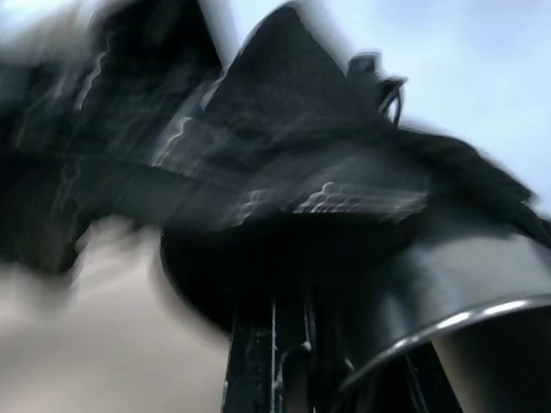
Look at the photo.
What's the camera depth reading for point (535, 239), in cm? 6.8 centimetres
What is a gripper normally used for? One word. Grasping
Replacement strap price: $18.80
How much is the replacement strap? $18.80
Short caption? Blurry close-up of dark gear
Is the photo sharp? No, it is heavily blurred.
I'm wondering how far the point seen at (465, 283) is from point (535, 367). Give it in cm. 3.4 centimetres
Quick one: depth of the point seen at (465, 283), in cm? 6.2 centimetres
